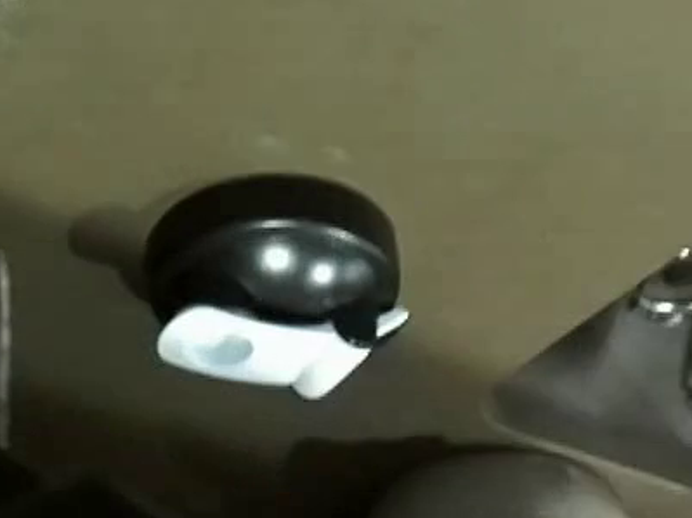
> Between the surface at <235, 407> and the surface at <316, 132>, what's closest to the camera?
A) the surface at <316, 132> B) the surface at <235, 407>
A
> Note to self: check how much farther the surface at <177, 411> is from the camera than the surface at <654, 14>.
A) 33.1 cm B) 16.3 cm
B
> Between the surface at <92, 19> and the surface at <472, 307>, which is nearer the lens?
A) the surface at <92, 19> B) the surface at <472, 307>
A
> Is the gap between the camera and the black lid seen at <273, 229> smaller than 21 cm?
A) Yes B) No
B
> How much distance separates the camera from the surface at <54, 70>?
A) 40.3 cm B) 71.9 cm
A
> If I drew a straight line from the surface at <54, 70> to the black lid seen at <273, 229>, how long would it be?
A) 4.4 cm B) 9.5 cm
B
